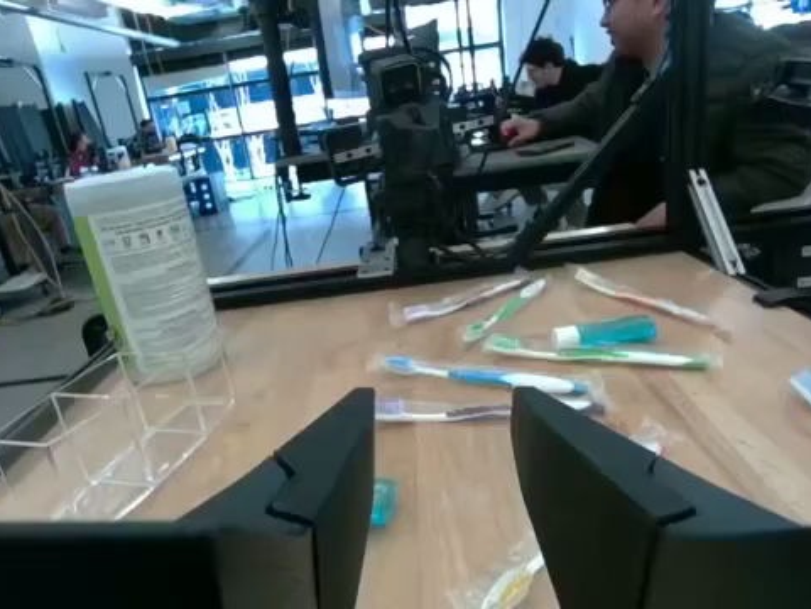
gripper aperture needed for the white bottle?
4.0 inches
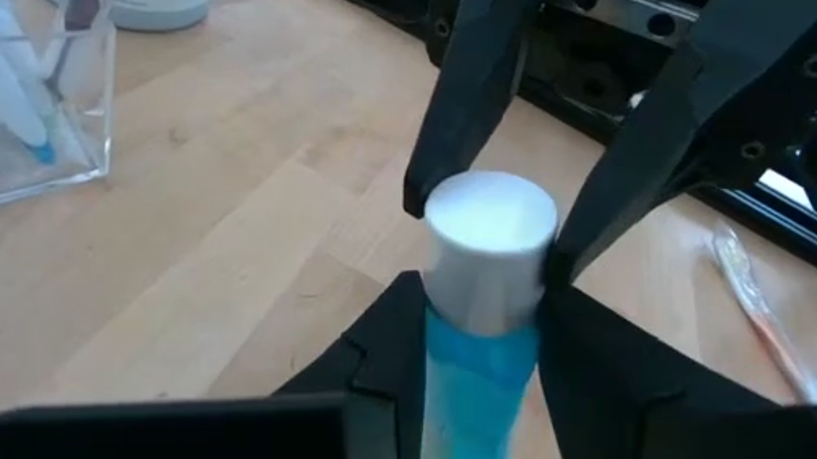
gripper aperture needed for the white cap?
0.7 inches
